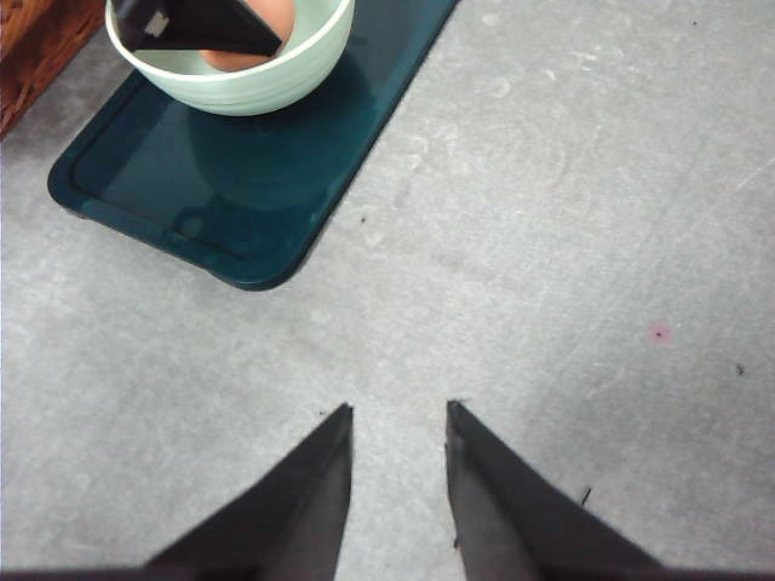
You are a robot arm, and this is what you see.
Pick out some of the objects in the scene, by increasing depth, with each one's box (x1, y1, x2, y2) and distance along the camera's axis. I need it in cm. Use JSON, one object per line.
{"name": "light green bowl", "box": [105, 0, 355, 116], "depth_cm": 26.9}
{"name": "dark teal tray", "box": [48, 0, 458, 290], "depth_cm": 30.3}
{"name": "brown wicker basket", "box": [0, 0, 104, 138], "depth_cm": 32.8}

